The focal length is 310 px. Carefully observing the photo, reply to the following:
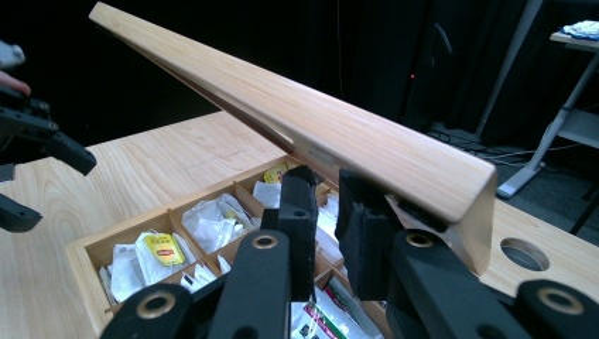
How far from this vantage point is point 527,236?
0.37 meters

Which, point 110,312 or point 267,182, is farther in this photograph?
point 267,182

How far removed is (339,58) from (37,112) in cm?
142.0

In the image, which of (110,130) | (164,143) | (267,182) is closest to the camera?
(267,182)

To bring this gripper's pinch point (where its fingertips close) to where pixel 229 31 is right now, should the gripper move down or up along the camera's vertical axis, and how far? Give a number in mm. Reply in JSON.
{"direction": "up", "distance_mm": 492}

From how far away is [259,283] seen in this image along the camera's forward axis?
0.06 metres

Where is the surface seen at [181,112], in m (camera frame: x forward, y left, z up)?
(0.999, 0.381, 0.190)

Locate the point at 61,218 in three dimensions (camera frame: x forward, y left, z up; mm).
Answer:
(359, 280, -57)

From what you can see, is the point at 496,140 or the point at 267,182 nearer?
the point at 267,182

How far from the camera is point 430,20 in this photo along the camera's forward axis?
144.9 cm

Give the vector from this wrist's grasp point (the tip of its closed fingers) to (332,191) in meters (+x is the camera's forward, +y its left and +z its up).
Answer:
(0.200, -0.026, -0.013)

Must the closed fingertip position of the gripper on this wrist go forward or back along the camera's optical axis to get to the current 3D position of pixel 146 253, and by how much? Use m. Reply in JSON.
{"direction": "forward", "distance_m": 0.127}

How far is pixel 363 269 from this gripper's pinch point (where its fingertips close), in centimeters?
3.8

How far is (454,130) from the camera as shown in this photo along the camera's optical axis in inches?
80.66

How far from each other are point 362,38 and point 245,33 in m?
0.74

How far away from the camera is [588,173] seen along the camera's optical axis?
1681mm

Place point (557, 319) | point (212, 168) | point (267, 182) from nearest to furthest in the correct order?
1. point (557, 319)
2. point (267, 182)
3. point (212, 168)

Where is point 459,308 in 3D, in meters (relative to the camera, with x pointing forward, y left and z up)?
(0.051, -0.027, -0.023)

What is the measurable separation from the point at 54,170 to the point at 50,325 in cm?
26.1

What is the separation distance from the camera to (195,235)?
0.28 metres

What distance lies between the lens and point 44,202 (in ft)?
1.24

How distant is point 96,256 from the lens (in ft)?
0.80

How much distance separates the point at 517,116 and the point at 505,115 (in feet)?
0.24

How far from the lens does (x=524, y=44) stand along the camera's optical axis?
5.431 feet

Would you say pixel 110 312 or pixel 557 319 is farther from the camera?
pixel 110 312

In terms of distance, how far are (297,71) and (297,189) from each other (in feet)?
4.50

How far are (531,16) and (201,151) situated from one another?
1960 mm
